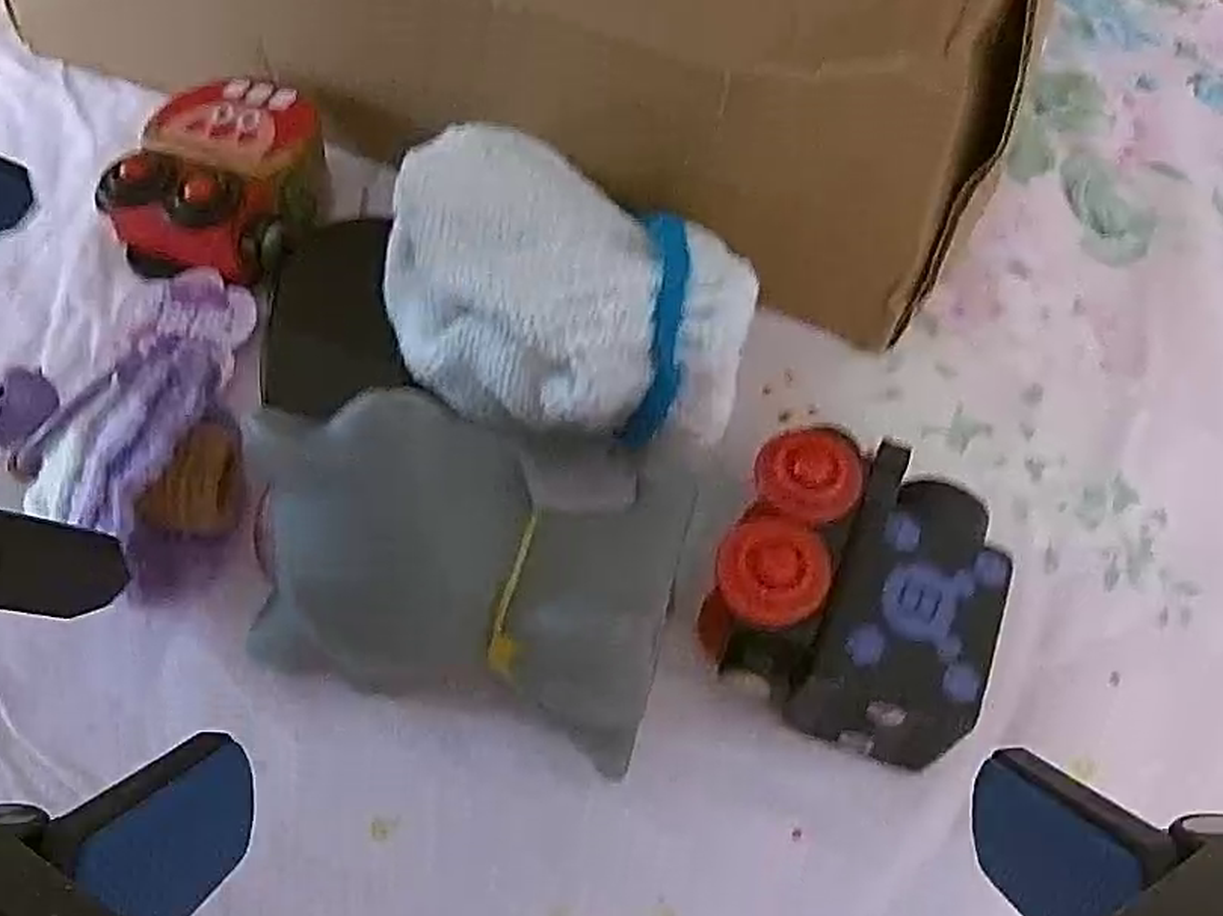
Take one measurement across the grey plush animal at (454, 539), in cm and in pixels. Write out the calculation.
Actual size ≈ 4.6 cm
Endpoints: (410, 690), (488, 427)
Apparent size = sqrt((488 - 410)^2 + (690 - 427)^2) = 274 px
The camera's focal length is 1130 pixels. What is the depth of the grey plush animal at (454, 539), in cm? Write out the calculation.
Depth = focal length * actual size / apparent size = 1130 * 4.6 / 274 = 19.0 cm
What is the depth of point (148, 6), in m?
0.26
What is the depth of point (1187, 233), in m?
0.27
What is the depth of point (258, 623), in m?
0.20
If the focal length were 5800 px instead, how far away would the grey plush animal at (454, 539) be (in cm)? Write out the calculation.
Depth = focal length * actual size / apparent size = 5800 * 4.6 / 274 = 97.4 cm
